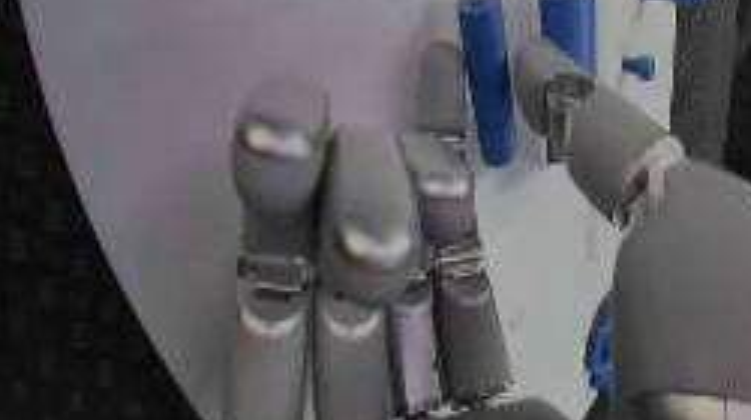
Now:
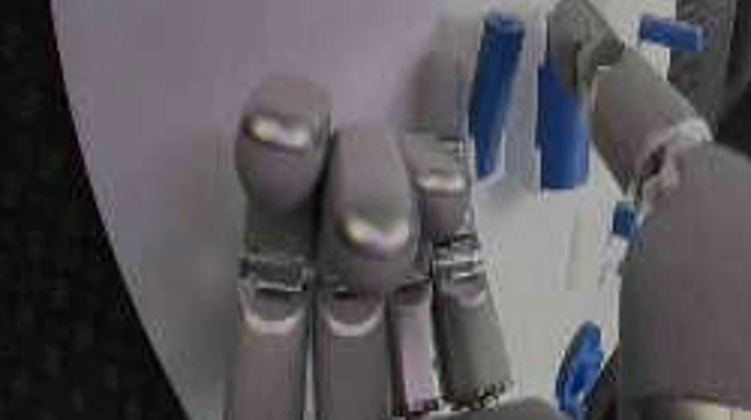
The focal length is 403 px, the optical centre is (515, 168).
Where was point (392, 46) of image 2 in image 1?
[384, 39]
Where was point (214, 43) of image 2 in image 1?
[204, 65]
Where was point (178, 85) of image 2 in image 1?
[173, 113]
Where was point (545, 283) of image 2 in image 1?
[565, 255]
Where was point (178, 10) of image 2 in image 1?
[165, 39]
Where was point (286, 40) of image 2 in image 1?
[276, 50]
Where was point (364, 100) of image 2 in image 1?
[362, 97]
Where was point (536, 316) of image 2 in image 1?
[559, 289]
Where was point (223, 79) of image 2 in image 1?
[217, 99]
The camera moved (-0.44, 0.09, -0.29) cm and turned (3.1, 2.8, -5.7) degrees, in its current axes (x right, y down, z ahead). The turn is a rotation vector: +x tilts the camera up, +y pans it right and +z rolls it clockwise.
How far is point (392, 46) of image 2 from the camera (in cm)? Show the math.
Same point in image 1: (384, 39)
Lens distortion: too large to triangulate
Depth by eye ≈ 12.4 cm
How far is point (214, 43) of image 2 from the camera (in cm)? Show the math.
Same point in image 1: (204, 65)
Lens distortion: too large to triangulate
Depth by eye ≈ 8.2 cm
